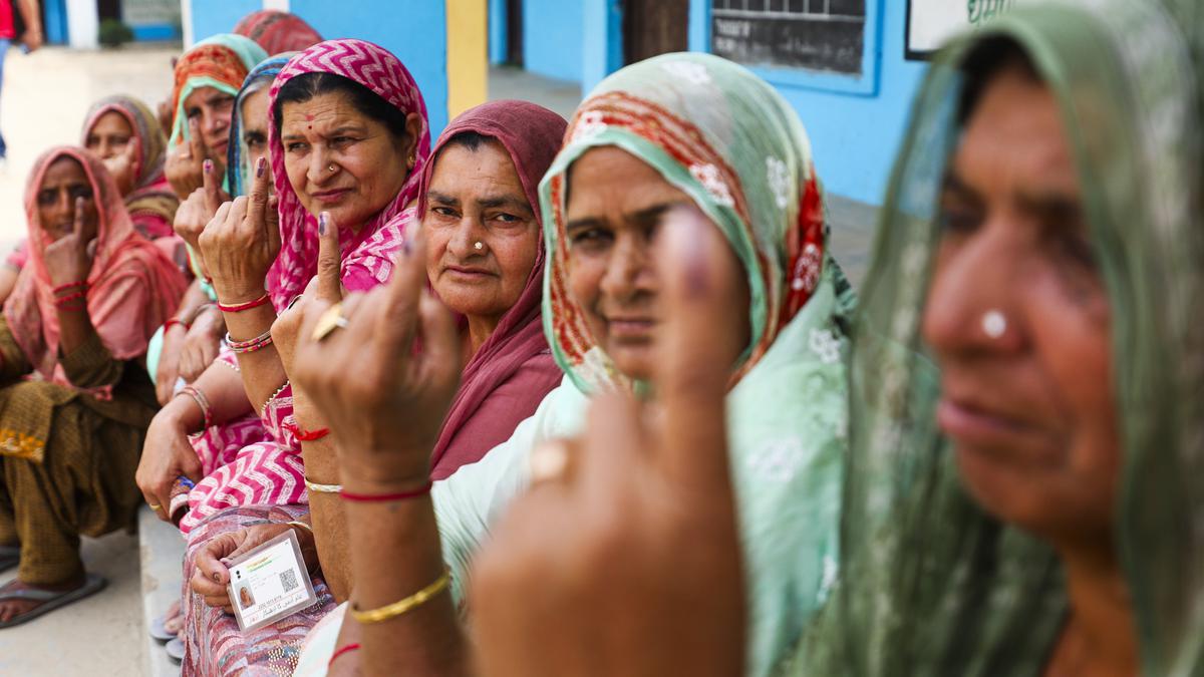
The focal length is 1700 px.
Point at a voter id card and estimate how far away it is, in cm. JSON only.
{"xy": [270, 583], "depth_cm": 164.6}
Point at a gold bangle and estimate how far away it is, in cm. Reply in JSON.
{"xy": [403, 603], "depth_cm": 120.5}
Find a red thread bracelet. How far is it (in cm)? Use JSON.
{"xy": [386, 496], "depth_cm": 118.3}
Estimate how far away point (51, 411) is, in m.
2.378
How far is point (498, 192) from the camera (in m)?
1.637
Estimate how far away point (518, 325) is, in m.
1.641
